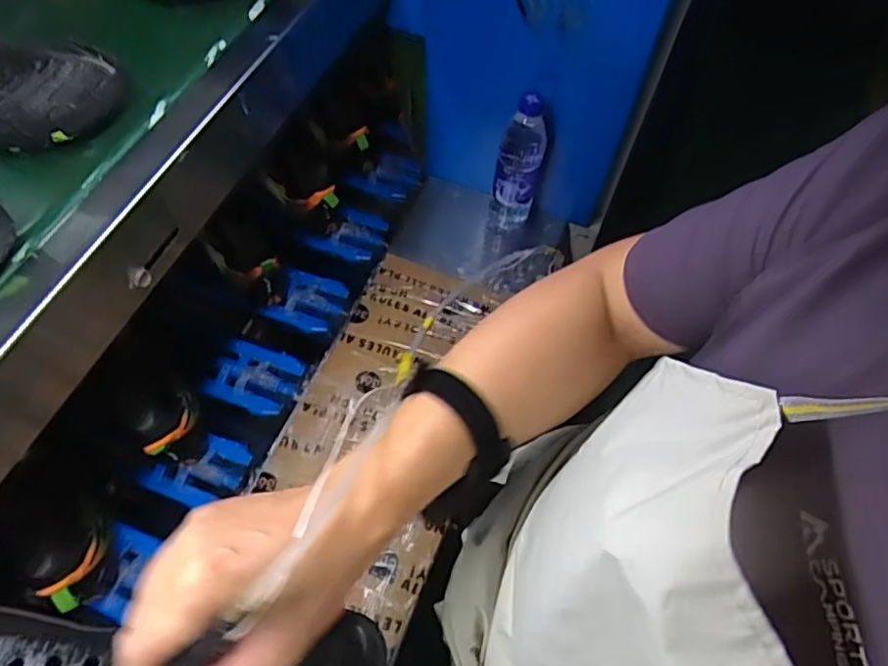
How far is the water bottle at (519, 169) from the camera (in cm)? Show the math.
Edge pixels: (532, 91), (507, 230)
Real size ≈ 20.6 cm
Size in the image = √((532 - 507)² + (230 - 91)²) = 141 px
Focal length ≈ 610 px
Depth = focal length × real size / size in the image = 610 × 20.6 / 141 = 89.1 cm
